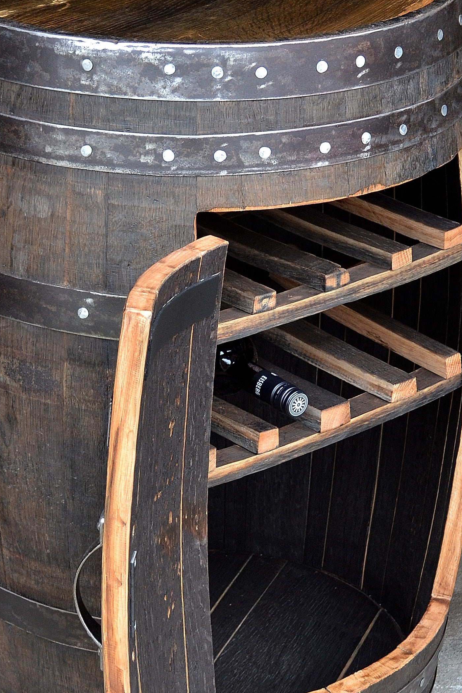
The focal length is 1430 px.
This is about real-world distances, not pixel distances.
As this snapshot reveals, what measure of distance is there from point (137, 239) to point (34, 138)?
0.17 meters

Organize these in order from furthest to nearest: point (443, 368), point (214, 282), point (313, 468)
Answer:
point (313, 468) → point (443, 368) → point (214, 282)

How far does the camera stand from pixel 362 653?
7.58ft

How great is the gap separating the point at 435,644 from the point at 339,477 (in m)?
0.47

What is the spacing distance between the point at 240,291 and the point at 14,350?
0.28 meters

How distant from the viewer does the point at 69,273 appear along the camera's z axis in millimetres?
1686

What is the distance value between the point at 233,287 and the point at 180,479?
0.25 m

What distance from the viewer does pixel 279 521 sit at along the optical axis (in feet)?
8.46

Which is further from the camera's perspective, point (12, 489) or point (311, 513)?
point (311, 513)

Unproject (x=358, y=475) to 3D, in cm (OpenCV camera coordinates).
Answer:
(22, 22, 248)

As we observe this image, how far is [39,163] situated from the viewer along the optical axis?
167 cm

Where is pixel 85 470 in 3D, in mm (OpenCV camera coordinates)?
(-176, 150, 1768)

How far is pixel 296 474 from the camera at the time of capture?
2.56m

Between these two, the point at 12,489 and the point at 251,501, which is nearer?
the point at 12,489

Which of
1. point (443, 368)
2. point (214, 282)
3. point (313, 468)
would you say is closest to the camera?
point (214, 282)

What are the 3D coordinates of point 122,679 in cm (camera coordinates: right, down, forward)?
(-12, 36, 157)

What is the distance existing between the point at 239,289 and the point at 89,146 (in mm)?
260

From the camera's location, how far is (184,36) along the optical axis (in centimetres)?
173

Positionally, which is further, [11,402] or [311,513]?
[311,513]

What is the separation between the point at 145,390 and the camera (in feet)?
4.92

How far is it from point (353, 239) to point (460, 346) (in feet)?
0.94

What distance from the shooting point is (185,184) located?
1632 millimetres

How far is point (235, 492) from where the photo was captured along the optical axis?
2.56 meters
